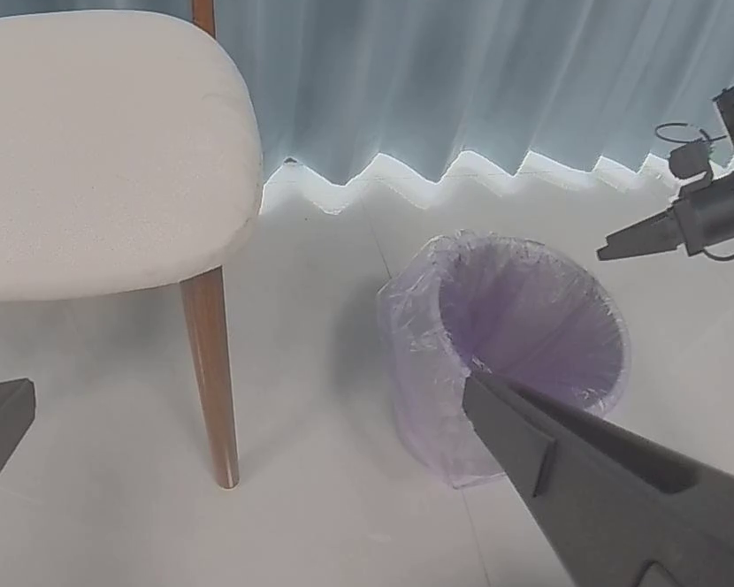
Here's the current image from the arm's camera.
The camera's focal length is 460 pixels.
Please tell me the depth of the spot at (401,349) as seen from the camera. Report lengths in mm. 574 mm
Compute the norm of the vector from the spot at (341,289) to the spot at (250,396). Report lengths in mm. 248 mm
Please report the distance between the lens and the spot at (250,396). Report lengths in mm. 670 mm
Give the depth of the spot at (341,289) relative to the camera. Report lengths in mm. 816 mm
